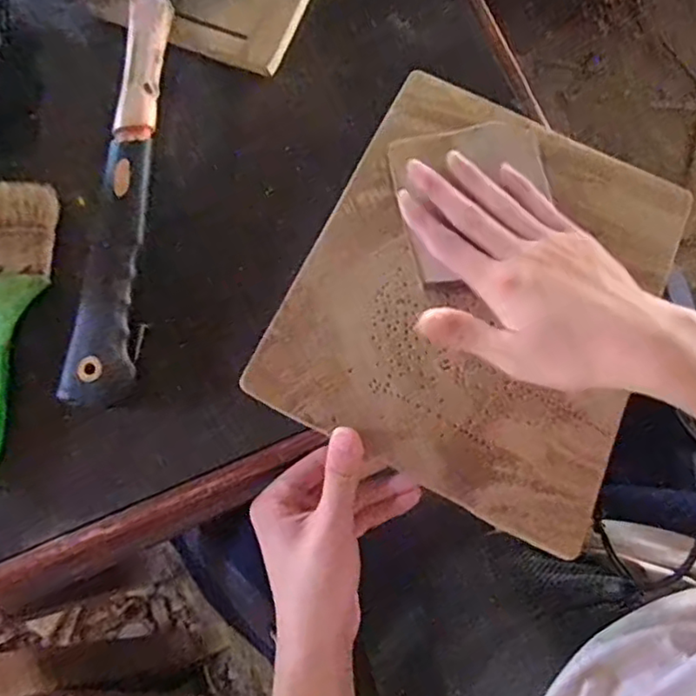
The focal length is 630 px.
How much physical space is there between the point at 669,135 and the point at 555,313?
1096 millimetres

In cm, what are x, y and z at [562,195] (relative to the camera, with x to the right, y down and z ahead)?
(15.1, -10.5, 42.1)

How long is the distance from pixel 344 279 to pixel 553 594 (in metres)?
0.276

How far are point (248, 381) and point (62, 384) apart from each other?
11.4 centimetres

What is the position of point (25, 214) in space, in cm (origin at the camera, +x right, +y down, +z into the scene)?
(-20.6, -8.7, 44.7)

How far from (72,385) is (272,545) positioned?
158 mm

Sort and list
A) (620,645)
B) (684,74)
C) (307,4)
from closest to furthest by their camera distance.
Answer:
(620,645)
(307,4)
(684,74)

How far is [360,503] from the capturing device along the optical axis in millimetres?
419

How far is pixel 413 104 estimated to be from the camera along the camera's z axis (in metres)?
0.443

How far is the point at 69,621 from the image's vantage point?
104.1 cm

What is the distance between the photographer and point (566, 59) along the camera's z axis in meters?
1.286

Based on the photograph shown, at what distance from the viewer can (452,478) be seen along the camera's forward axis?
1.267 feet

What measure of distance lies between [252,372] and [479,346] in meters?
0.142

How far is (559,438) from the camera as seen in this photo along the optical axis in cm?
38.5

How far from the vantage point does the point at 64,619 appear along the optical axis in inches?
41.01

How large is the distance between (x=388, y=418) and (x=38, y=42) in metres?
0.374

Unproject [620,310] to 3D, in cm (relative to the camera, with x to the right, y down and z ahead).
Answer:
(15.7, -2.1, 34.1)

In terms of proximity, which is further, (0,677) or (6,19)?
(0,677)

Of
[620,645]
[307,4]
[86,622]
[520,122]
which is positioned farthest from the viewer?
[86,622]

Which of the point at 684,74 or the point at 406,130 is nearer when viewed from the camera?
the point at 406,130

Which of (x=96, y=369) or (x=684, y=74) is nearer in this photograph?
(x=96, y=369)

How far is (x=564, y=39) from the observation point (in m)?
1.280

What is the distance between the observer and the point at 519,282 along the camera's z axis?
0.370m
